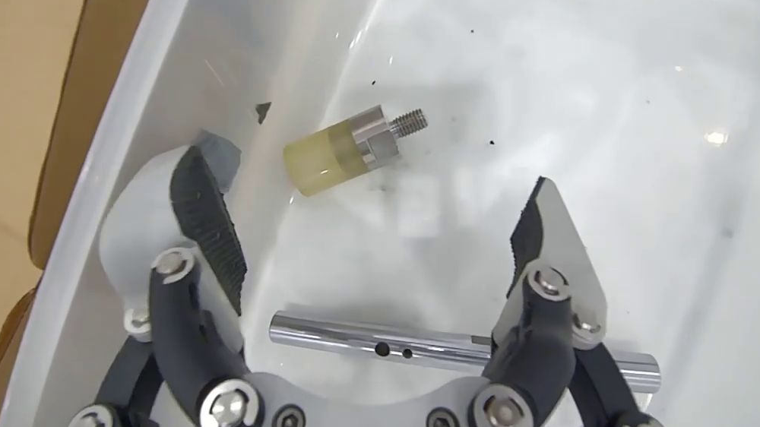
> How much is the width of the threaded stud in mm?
approximately 25 millimetres
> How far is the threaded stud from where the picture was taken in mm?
approximately 154 millimetres
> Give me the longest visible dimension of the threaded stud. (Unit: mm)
approximately 64 millimetres
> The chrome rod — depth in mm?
approximately 153 millimetres
